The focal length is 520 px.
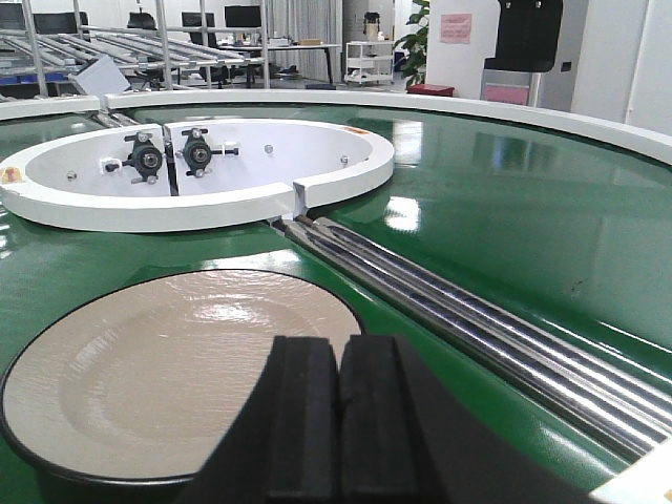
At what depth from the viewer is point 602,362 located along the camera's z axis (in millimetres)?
389

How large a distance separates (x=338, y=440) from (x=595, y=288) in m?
0.480

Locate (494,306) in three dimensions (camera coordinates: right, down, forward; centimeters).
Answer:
(14.2, 6.4, 46.9)

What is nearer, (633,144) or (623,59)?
(633,144)

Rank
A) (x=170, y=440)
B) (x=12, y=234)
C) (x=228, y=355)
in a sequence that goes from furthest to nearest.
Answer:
(x=12, y=234)
(x=228, y=355)
(x=170, y=440)

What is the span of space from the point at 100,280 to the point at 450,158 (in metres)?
0.673

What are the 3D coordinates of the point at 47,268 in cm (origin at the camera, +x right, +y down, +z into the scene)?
(-30.1, 3.4, 54.4)

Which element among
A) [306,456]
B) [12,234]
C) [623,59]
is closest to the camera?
[306,456]

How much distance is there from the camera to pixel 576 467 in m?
0.299

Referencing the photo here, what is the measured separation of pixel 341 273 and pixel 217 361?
0.200 m

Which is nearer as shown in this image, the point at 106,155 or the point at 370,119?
the point at 106,155

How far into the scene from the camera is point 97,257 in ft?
1.864

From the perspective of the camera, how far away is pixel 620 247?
588mm

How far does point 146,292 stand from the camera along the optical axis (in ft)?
1.365

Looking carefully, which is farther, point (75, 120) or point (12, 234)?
point (75, 120)

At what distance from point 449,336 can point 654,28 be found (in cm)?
293.8

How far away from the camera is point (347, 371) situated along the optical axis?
0.329 ft

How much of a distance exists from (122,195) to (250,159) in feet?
0.900

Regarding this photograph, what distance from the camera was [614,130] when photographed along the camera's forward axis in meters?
1.054

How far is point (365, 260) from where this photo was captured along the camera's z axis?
56.1 centimetres

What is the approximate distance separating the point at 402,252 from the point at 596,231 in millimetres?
247

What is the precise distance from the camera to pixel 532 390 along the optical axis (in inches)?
14.25

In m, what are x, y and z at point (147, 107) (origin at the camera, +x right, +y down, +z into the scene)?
(-0.552, -0.374, 1.524)
